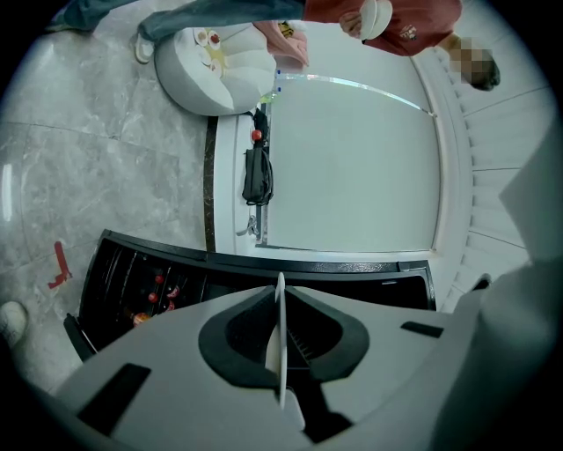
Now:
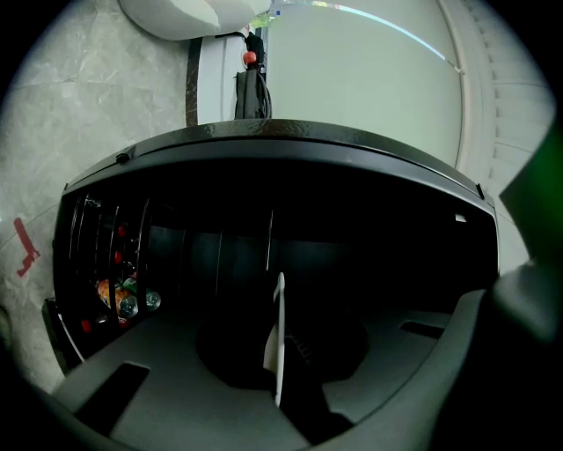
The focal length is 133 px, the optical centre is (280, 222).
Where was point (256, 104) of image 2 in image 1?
[261, 177]
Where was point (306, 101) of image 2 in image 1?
[300, 171]
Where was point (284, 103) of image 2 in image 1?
[284, 172]
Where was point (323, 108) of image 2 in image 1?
[314, 176]
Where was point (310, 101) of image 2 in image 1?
[303, 171]
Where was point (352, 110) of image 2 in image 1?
[338, 175]
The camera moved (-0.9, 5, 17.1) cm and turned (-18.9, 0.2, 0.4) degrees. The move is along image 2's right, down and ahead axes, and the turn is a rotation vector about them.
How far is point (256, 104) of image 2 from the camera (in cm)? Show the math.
In image 1: (261, 177)
Lens distortion: too large to triangulate
Depth ≈ 56.1 cm
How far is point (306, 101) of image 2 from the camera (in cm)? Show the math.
In image 1: (300, 171)
Lens distortion: too large to triangulate
Depth ≈ 68.6 cm
